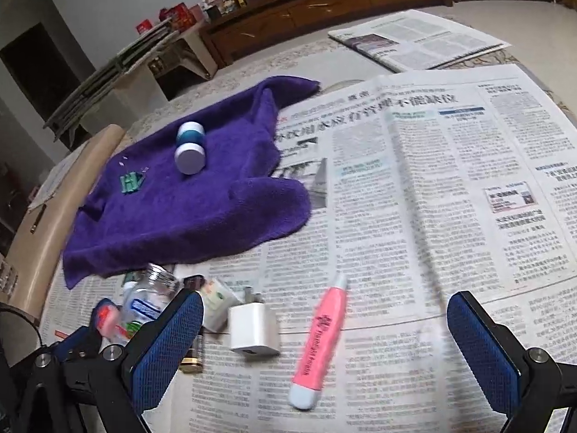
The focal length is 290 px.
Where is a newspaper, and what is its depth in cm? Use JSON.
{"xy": [390, 295], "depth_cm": 17.1}
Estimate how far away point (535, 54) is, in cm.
98.8
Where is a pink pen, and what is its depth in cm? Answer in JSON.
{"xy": [320, 351], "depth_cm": 15.2}
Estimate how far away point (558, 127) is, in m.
0.199
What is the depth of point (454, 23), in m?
0.384
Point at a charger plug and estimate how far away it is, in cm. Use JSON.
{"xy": [255, 332], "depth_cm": 15.5}
